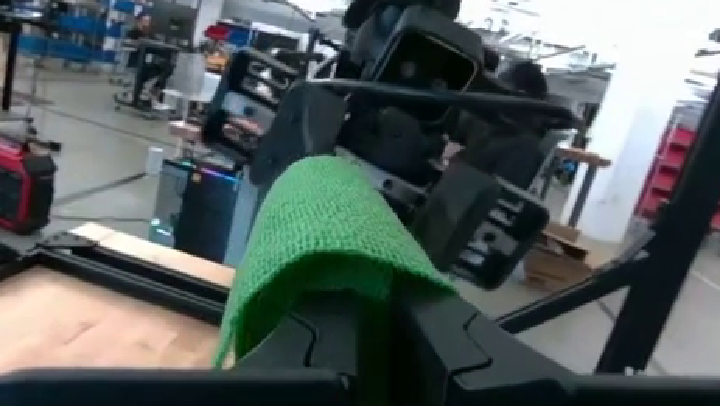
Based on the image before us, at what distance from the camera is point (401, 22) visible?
263mm

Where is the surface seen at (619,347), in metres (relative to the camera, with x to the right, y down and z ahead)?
(0.284, 0.159, 0.585)

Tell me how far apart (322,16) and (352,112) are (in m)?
4.972

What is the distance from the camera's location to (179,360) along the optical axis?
0.542m

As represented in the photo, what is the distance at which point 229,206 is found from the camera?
231.8 cm

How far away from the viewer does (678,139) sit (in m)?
5.027

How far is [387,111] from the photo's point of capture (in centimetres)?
26.4

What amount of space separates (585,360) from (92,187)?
3.011m

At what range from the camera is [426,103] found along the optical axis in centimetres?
26.7

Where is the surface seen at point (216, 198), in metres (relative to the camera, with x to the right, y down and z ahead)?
(-0.679, -0.023, 2.337)

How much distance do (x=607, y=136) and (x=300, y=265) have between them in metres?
5.003

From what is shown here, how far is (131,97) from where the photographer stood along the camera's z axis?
15.554 ft

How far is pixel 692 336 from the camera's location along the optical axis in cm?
347.6

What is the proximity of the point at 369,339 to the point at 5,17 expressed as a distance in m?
4.262

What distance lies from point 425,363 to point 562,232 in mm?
4010

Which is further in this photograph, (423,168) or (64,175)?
(64,175)

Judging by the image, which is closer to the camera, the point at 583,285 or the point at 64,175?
the point at 583,285

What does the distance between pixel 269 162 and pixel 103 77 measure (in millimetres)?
5159

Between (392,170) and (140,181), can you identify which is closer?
(392,170)

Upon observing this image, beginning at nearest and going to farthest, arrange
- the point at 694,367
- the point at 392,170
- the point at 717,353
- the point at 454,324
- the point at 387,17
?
the point at 454,324
the point at 392,170
the point at 387,17
the point at 694,367
the point at 717,353

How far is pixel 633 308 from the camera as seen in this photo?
22.56 inches

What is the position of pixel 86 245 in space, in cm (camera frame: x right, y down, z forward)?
(-39.3, 6.1, 69.1)

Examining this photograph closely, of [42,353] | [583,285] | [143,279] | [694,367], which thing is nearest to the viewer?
[42,353]
